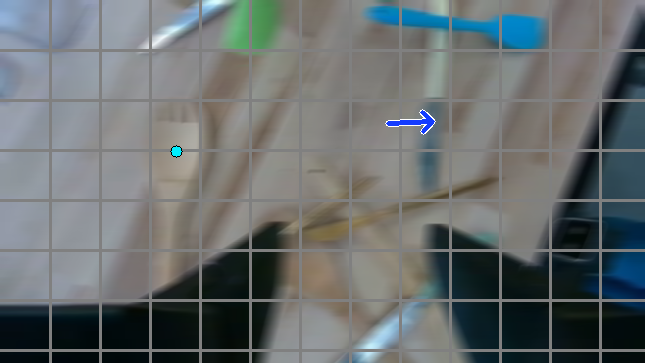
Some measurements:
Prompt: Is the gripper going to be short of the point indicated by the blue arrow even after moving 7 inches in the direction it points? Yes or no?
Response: Yes.

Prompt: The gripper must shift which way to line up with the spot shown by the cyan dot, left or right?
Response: Left.

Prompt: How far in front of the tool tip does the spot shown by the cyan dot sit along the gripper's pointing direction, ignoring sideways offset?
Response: 8.8 inches.

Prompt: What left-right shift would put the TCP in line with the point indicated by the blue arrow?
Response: Right: 4.1 inches.

